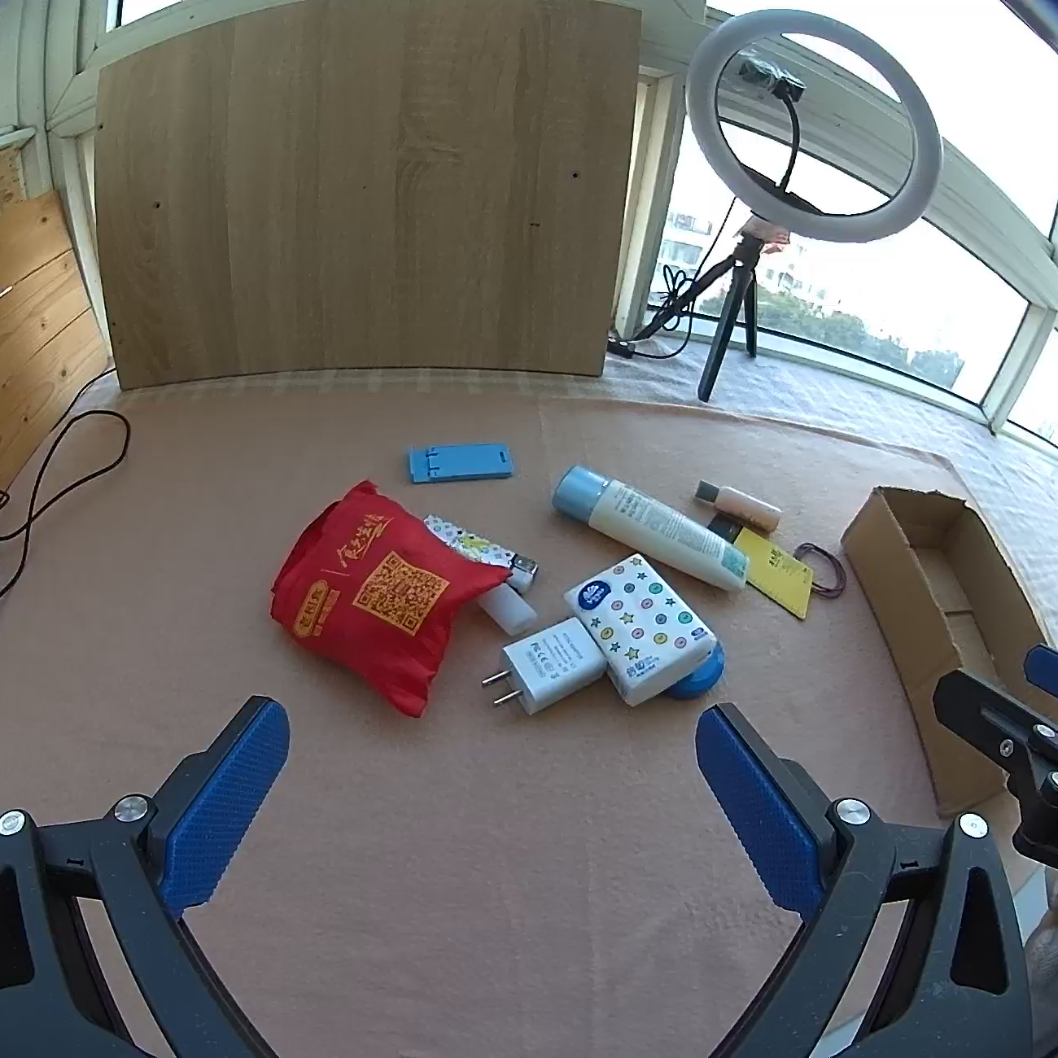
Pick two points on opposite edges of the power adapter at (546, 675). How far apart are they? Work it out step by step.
True size ≈ 3.7 cm
Endpoints: (525, 637), (559, 699)
Size in pixels = √((559 − 525)² + (699 − 637)²) = 71 px
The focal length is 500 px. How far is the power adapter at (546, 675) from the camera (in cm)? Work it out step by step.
Depth = focal length × true size ÷ size in pixels = 500 × 3.7 ÷ 71 = 26.1 cm
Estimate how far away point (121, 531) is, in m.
0.315
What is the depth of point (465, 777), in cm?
23.2
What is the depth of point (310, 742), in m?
0.235
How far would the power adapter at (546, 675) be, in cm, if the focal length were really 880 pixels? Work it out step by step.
Depth = focal length × true size ÷ size in pixels = 880 × 3.7 ÷ 71 = 45.9 cm
